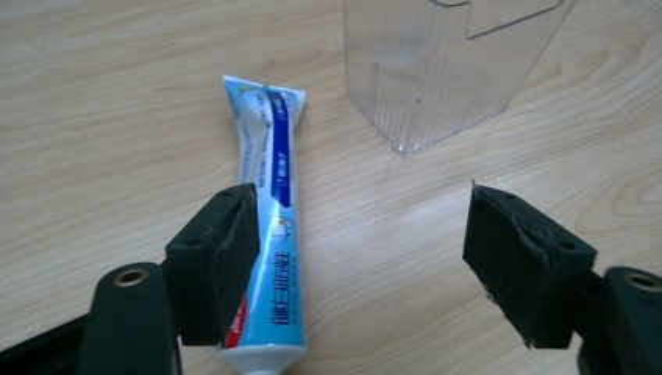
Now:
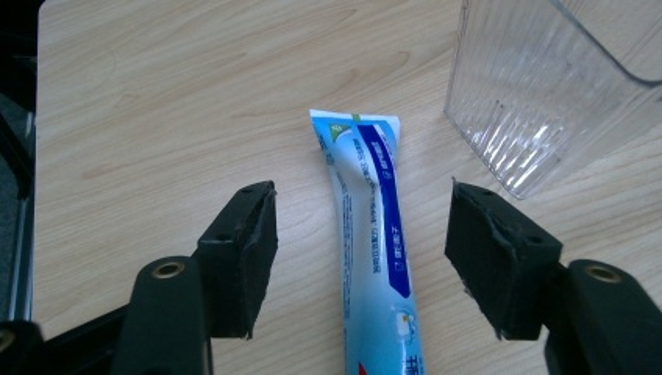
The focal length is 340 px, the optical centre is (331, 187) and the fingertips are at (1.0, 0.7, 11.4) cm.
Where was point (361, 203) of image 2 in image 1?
[258, 143]
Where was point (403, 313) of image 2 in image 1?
[280, 218]
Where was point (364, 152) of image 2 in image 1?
[264, 102]
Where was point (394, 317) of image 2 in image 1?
[271, 221]
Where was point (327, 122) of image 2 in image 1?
[237, 84]
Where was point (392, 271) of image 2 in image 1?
[275, 185]
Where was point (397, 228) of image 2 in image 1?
[284, 155]
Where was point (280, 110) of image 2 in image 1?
[202, 86]
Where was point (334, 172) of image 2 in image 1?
[241, 126]
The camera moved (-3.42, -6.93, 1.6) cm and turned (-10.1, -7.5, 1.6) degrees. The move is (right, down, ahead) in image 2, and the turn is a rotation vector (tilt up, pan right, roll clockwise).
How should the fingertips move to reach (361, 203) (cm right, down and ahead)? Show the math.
Same point in image 1: (258, 143)
Lens distortion: small
With the camera's turn undone = (258, 143) rotated by (10.1, 7.5, -1.6) degrees = (300, 83)
Shift in y = 83 - 203 = -120 px
Pixels from centre = 83 - 187 = -104 px
Depth = (focal length * move down - pixels from centre * move ahead) / shift = (340 * (-6.93) - (-104) * 1.6) / (-120) = (-2356.2 - (-166.4)) / (-120) = -2189.8 / (-120) = 18.2 cm
Right of the camera = (x - centre x) * depth / focal length = (361 - 331) * 18.2 / 340 = 1.6 cm
Down from the camera = (y - centre y) * depth / focal length = (203 - 187) * 18.2 / 340 = 0.9 cm
Offset = (right, down, depth) - fingertips = (1.6, 0.9, 18.2) - (1.0, 0.7, 11.4) = (0.6, 0.2, 6.8) cm
Between the fingers? no
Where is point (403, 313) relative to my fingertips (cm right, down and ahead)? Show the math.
Same point in image 1: (280, 218)
Lens distortion: small
With the camera's turn undone = (280, 218) rotated by (10.1, 7.5, -1.6) degrees = (325, 159)
Shift in y = 159 - 313 = -154 px
Pixels from centre = 159 - 187 = -28 px
Depth = (focal length * move down - pixels from centre * move ahead) / shift = (340 * (-6.93) - (-28) * 1.6) / (-154) = (-2356.2 - (-44.8)) / (-154) = -2311.4 / (-154) = 15.0 cm
Right of the camera = (x - centre x) * depth / focal length = (403 - 331) * 15.0 / 340 = 3.2 cm
Down from the camera = (y - centre y) * depth / focal length = (313 - 187) * 15.0 / 340 = 5.6 cm
Offset = (right, down, depth) - fingertips = (3.2, 5.6, 15.0) - (1.0, 0.7, 11.4) = (2.2, 4.9, 3.6) cm
Between the fingers? no
